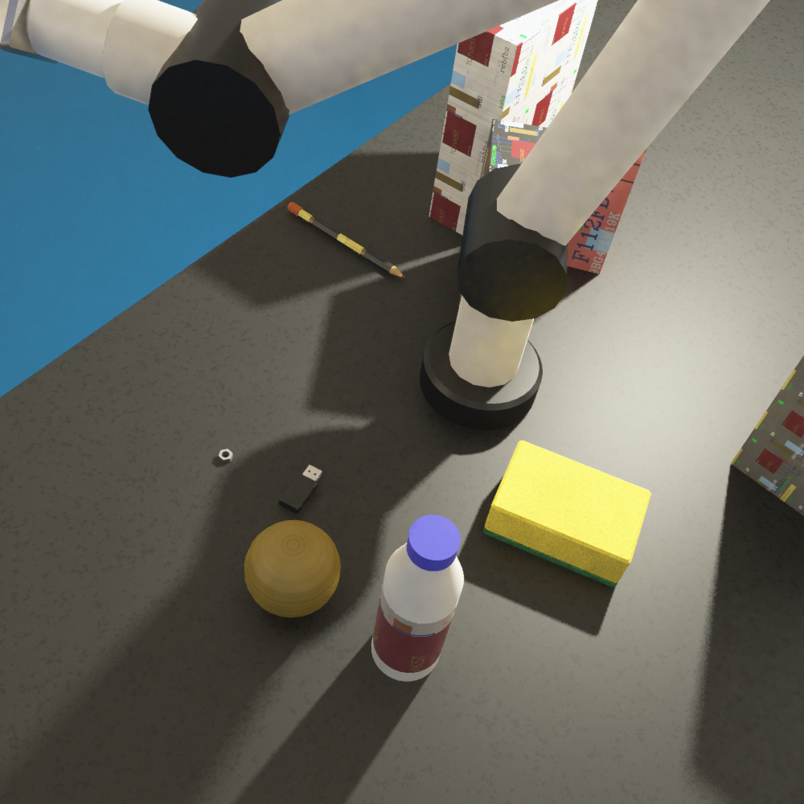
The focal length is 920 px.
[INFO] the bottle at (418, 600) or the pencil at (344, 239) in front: The bottle
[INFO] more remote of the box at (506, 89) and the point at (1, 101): The point at (1, 101)
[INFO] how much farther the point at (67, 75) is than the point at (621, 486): 145 cm
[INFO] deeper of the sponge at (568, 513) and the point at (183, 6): The point at (183, 6)
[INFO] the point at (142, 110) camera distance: 210 cm
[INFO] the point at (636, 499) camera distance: 70 cm
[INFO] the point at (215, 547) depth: 68 cm
